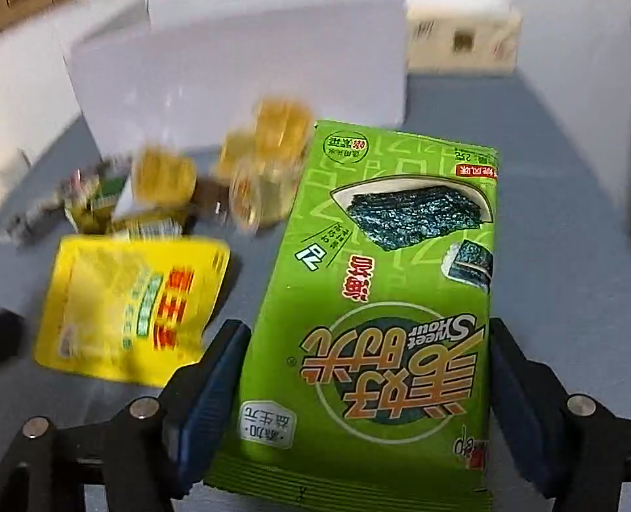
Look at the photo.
Input: The spot at pixel (236, 134) and the spot at pixel (626, 69): which one is nearer to the camera?
[A] the spot at pixel (236, 134) [B] the spot at pixel (626, 69)
Output: A
Input: Which is at less depth: the spot at pixel (328, 226) or the spot at pixel (593, 41)?
[A] the spot at pixel (593, 41) [B] the spot at pixel (328, 226)
Output: B
Input: If you stretched a string from the spot at pixel (422, 149) straight to the spot at pixel (236, 134), how long would it be?
[A] 0.18 metres [B] 0.09 metres
Output: A
